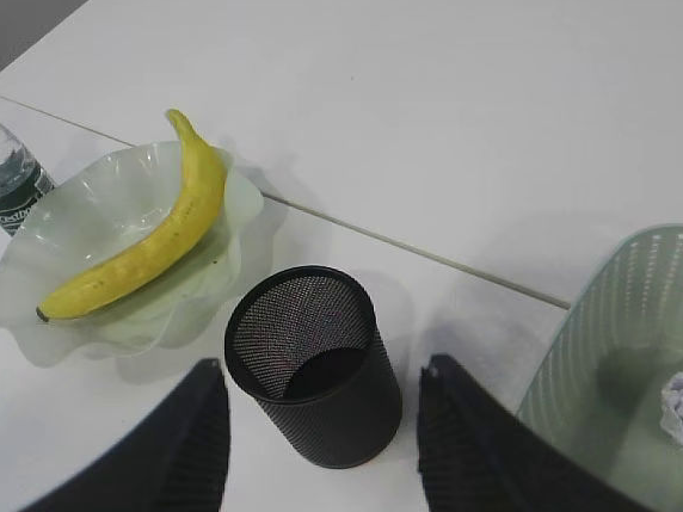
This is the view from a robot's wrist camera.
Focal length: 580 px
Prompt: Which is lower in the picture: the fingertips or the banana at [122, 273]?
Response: The fingertips

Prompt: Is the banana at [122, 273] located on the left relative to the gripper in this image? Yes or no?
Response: Yes

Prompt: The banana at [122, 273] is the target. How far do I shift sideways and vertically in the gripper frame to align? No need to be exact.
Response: Left: 6 inches, then down: 5 inches

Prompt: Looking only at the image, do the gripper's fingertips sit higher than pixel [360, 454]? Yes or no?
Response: Yes

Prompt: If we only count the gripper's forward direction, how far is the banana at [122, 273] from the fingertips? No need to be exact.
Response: 13 inches

